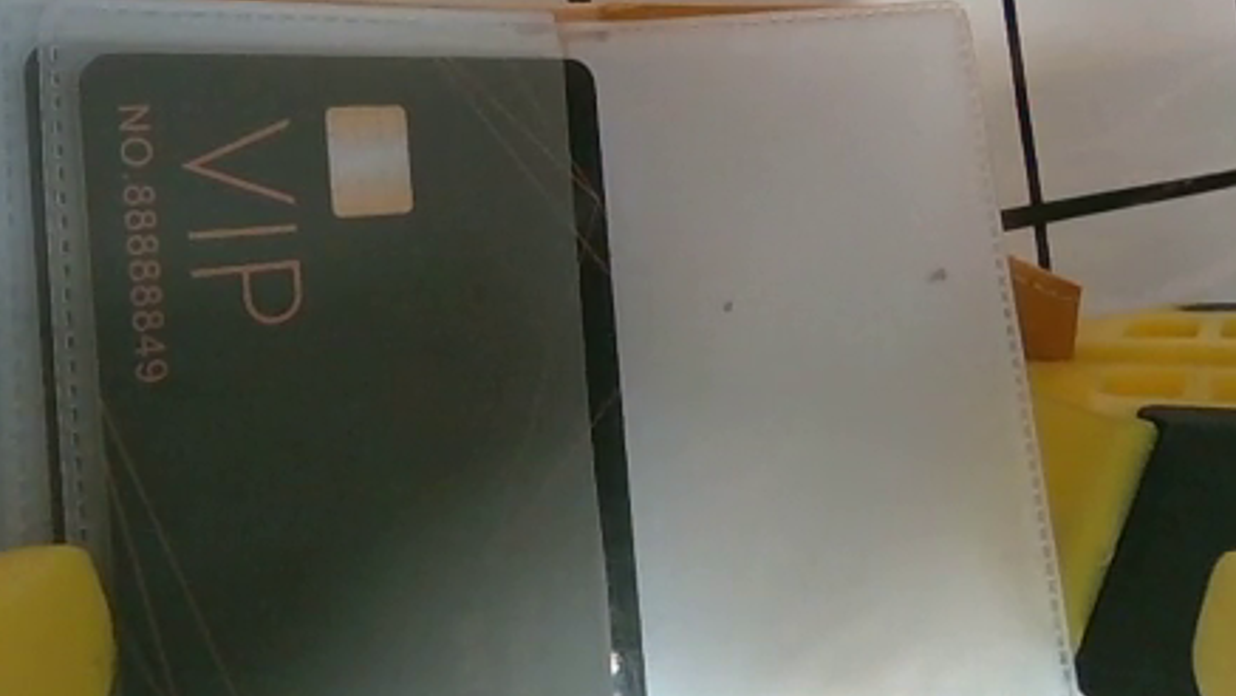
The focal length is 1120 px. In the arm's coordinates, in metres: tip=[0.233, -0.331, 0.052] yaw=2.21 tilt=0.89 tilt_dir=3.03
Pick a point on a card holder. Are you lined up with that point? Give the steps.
Card holder: pixel (799, 360)
Spot straight below the gripper: (487, 560)
Gap right in the image ≈ 0.038 m
Gap up in the image ≈ 0.021 m
Image right, in the arm's axes = (cos(yaw), sin(yaw)) = (cos(2.21), sin(2.21)) = (-0.597, 0.803)
Image up, in the arm's axes = (-sin(yaw), cos(yaw)) = (-0.803, -0.597)
Move = gap right × image right + gap up × image up = 0.038 × (-0.597, 0.803) + 0.021 × (-0.803, -0.597) = (-0.040, 0.018) m
New position = tip + move = (0.233, -0.331) + (-0.040, 0.018) = (0.193, -0.313) m
Distance to move = √((-0.040)² + 0.018²) = 0.044 m
Lined up (within 0.02 m)? 0.044 ≥ 0.02, so no
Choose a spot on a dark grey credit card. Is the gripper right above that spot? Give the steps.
Dark grey credit card: pixel (332, 445)
Spot straight below the gripper: (487, 560)
Gap right in the image ≈ -0.017 m
Gap up in the image ≈ 0.013 m
Image right, in the arm's axes = (cos(yaw), sin(yaw)) = (cos(2.21), sin(2.21)) = (-0.597, 0.803)
Image up, in the arm's axes = (-sin(yaw), cos(yaw)) = (-0.803, -0.597)
Move = gap right × image right + gap up × image up = -0.017 × (-0.597, 0.803) + 0.013 × (-0.803, -0.597) = (0.000, -0.021) m
New position = tip + move = (0.233, -0.331) + (0.000, -0.021) = (0.233, -0.352) m
Distance to move = √(0.000² + (-0.021)²) = 0.021 m
Lined up (within 0.02 m)? 0.021 ≥ 0.02, so no
